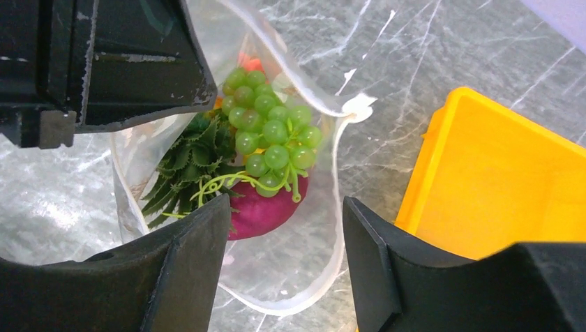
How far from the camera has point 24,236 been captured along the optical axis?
1.105ft

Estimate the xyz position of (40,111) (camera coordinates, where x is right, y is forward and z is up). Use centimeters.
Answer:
(-5.3, 6.4, 1.1)

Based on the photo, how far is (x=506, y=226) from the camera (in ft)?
1.395

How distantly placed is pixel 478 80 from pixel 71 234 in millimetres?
579

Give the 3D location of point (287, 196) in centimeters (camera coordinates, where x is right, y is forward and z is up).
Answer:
(-0.4, 25.5, -2.5)

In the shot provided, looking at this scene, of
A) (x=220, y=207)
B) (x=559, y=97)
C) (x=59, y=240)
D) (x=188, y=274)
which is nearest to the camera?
(x=188, y=274)

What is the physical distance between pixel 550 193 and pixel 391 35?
1.094 ft

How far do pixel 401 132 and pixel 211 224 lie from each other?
1.177 feet

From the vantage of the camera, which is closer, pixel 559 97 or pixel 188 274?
pixel 188 274

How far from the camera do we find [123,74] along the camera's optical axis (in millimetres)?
103

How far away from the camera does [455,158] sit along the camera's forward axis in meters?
0.424

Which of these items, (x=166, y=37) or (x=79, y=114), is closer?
(x=79, y=114)

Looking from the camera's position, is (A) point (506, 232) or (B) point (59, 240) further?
(A) point (506, 232)

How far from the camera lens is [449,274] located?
0.149 feet

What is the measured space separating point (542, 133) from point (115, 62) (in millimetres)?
470

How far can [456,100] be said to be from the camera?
367mm

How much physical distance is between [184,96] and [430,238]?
38.1 centimetres

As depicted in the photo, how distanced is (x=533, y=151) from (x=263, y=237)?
15.49 inches

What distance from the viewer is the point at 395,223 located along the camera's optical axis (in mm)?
393

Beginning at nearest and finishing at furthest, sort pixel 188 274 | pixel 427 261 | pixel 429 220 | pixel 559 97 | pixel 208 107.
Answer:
1. pixel 427 261
2. pixel 188 274
3. pixel 208 107
4. pixel 429 220
5. pixel 559 97

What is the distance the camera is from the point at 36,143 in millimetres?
66

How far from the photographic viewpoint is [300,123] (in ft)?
0.792

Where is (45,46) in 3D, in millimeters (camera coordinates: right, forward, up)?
(-57, 69, 27)
